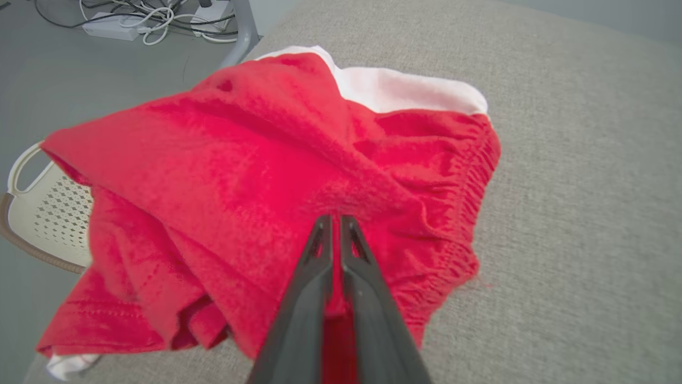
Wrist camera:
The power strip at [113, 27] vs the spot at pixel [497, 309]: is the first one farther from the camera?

Yes.

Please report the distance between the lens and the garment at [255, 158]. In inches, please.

4.2 in.

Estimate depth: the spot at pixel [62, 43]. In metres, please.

0.870 m.

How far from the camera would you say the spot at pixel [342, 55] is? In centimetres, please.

20.4 cm.

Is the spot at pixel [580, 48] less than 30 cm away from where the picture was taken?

Yes.

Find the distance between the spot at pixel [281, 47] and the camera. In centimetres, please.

22.5 cm.

